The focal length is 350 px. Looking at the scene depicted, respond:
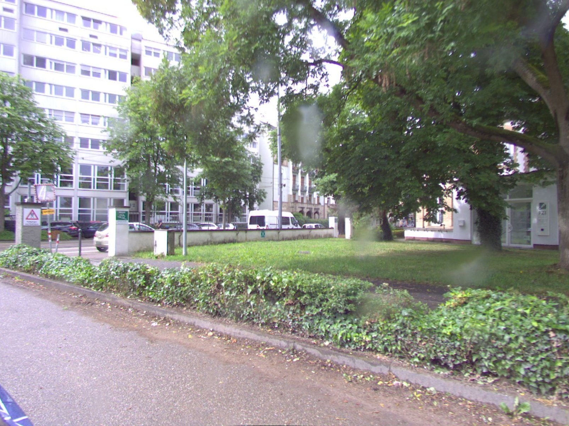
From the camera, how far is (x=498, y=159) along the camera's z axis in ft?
38.9

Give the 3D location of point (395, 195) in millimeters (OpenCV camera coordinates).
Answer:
(4396, -684, 14212)

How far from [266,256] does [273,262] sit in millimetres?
1666

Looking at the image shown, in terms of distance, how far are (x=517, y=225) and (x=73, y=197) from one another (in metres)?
42.0

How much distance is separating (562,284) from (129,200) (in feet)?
170

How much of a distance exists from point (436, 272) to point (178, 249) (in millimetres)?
9191

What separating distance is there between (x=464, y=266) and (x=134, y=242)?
37.7 ft

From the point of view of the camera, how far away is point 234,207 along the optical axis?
49.0 m

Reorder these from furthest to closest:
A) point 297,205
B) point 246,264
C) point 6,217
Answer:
point 297,205 > point 6,217 > point 246,264

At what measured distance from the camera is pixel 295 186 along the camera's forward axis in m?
72.0

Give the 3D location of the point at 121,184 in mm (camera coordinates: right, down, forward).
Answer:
(-19774, -3413, 42261)

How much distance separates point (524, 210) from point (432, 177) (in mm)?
12383

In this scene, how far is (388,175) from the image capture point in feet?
38.1

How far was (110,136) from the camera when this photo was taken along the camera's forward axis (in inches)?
1519

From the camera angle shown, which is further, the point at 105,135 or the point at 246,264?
the point at 105,135

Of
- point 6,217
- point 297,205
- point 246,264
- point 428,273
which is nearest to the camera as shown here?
point 428,273

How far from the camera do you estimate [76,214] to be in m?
39.9

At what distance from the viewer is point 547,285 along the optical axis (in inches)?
250

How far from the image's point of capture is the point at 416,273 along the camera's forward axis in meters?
7.89

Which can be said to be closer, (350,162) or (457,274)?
(457,274)

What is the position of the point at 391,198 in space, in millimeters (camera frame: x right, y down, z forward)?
(3484, -468, 11712)

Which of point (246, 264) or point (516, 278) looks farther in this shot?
point (246, 264)

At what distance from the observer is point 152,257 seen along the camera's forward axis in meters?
12.5
